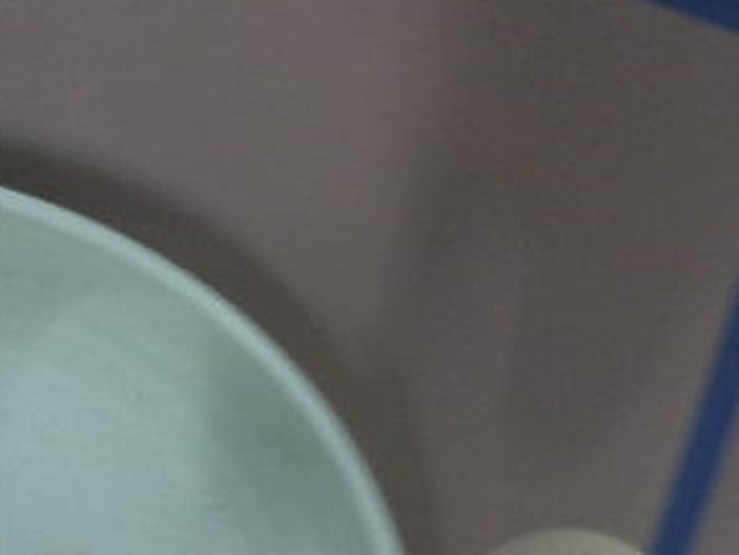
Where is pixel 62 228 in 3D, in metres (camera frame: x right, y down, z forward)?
(-0.047, -0.007, 0.187)

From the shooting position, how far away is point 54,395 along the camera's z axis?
0.691 ft

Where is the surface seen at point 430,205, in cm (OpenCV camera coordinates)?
(1.2, -1.3, 22.2)

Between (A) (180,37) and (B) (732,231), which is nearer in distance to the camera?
(A) (180,37)

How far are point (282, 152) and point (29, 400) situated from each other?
62mm

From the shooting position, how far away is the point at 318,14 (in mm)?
215

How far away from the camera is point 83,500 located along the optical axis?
0.214m

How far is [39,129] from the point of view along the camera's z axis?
0.687ft

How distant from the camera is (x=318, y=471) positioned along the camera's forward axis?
20.8 cm

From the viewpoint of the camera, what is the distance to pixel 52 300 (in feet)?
0.666

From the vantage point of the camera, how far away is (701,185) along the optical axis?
0.231 meters

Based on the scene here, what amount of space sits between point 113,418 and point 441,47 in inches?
3.51

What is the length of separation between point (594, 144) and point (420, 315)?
0.047m

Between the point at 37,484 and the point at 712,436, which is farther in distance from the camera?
the point at 712,436

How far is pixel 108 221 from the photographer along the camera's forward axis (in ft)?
0.698

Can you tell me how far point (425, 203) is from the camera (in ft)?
0.728

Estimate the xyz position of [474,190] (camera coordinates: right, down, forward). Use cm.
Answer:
(2.0, -1.6, 22.3)

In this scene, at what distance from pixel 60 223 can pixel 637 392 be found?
0.116 metres

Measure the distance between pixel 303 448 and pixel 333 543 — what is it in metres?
0.020

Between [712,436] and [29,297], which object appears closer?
[29,297]

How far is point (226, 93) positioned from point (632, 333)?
0.091 meters
